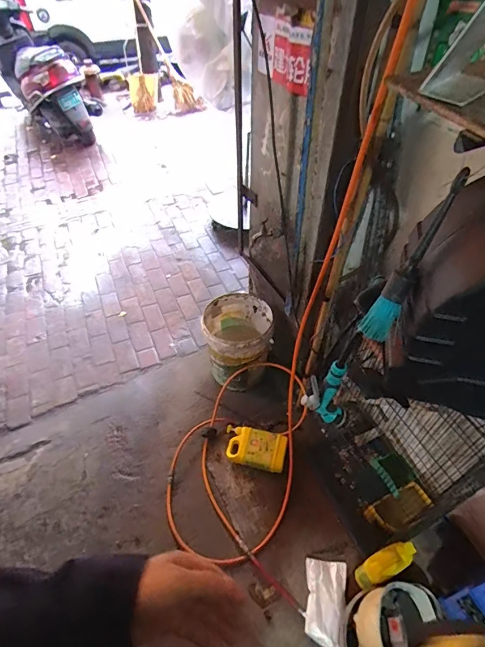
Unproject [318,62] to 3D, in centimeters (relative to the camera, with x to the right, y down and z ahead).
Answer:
(17.1, -59.2, 86.5)

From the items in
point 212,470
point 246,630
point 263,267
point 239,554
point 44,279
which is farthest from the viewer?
point 44,279

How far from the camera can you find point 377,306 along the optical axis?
553mm

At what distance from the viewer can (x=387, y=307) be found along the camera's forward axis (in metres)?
0.55

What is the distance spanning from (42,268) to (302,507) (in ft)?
6.49

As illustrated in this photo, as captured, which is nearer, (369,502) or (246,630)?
(246,630)

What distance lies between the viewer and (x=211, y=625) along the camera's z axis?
1.326 feet

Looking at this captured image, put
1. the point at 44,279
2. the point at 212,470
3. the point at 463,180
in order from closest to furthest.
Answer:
the point at 463,180 → the point at 212,470 → the point at 44,279

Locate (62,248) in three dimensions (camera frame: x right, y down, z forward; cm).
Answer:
(-112.1, -46.8, 238.2)

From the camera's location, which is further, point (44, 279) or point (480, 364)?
point (44, 279)

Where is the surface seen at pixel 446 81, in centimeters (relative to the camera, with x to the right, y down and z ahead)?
(25.8, -30.6, 48.3)

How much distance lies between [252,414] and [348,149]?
1.12 meters

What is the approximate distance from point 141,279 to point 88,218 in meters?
0.74

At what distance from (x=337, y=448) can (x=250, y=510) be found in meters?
0.41

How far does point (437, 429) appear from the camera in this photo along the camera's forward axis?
1.21m

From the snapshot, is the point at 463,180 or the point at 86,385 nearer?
the point at 463,180

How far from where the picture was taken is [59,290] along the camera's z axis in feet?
7.14

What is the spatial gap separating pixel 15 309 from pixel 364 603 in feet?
6.86

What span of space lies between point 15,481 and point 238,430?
88.5cm

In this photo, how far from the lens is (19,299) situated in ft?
6.95

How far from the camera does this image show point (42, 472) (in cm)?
149.2

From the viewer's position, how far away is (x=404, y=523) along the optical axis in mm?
1272

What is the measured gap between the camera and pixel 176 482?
1.47 meters
